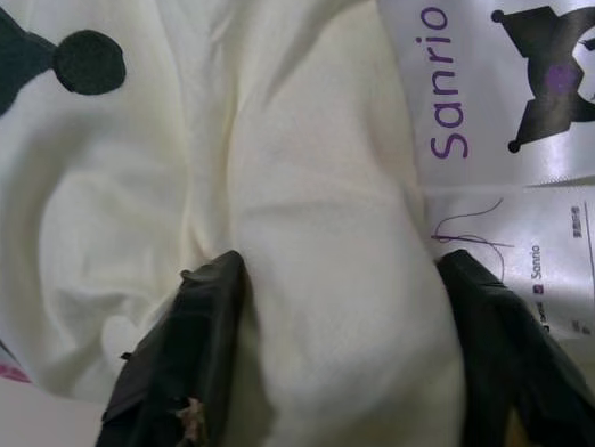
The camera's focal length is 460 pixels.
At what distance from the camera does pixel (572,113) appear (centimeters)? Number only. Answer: 10.9
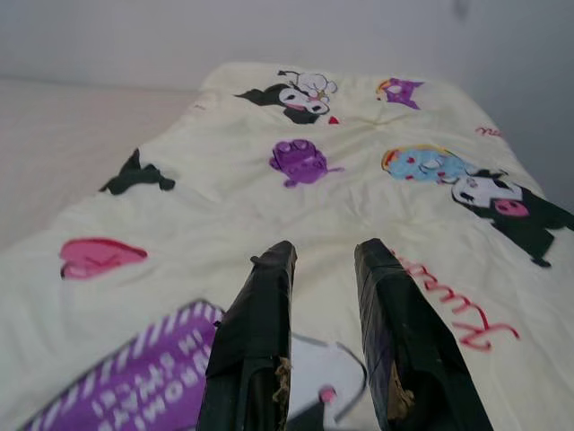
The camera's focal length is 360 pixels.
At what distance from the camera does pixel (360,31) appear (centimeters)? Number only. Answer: 82.5
